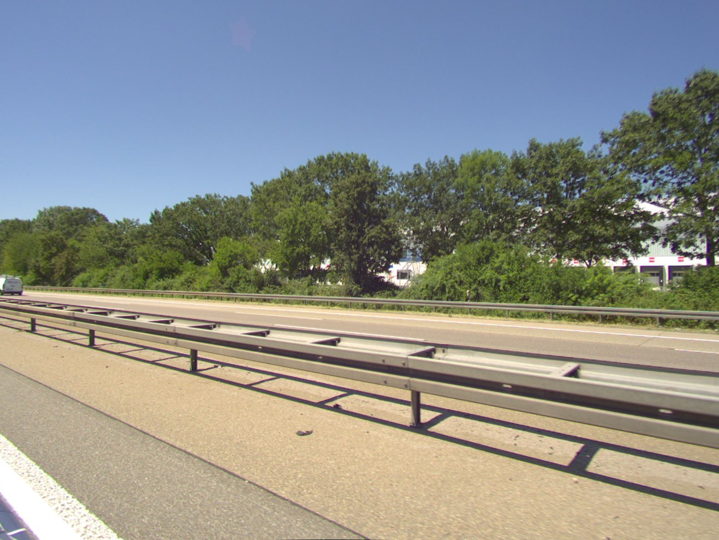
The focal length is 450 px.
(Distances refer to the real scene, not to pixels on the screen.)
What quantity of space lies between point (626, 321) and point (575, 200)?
16998mm

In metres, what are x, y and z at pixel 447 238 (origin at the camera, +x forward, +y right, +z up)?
(44.96, 8.64, 3.01)

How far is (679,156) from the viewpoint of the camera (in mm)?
29337

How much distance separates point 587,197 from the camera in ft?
124

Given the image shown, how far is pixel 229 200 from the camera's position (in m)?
68.7

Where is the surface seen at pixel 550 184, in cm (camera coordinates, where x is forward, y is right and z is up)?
(3439, 1428, 624)

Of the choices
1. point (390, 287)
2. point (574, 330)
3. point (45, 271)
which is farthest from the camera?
point (45, 271)

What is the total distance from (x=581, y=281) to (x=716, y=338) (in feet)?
25.5

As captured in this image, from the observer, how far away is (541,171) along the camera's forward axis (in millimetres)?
35674

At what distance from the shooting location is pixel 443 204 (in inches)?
1573

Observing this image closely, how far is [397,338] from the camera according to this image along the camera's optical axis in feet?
40.6

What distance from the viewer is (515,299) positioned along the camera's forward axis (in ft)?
80.2

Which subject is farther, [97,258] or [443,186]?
[97,258]

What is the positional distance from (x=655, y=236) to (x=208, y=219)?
51616mm

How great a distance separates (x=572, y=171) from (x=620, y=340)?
2811cm

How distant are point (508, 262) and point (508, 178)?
1265cm

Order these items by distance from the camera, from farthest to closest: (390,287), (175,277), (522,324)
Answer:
(175,277) > (390,287) > (522,324)

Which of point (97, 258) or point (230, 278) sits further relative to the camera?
point (97, 258)

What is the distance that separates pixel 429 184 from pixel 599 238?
1469 cm

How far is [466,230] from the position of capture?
129 feet

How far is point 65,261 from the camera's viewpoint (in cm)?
6667

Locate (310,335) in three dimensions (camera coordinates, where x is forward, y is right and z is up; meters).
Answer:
(12.43, -1.36, -1.77)
